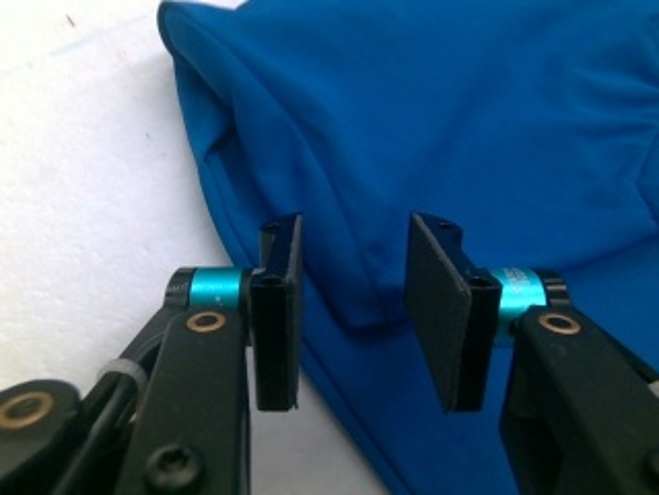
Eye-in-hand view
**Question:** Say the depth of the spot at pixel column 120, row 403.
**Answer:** 60 millimeters

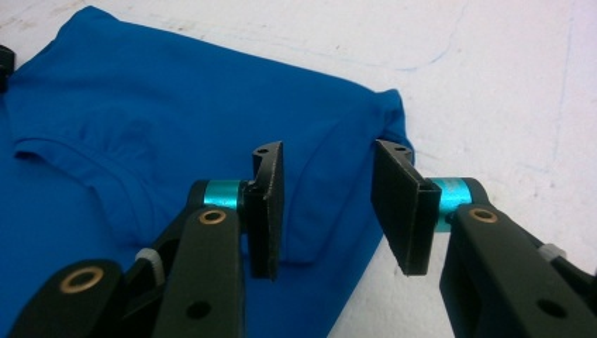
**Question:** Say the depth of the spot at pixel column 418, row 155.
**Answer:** 168 millimeters

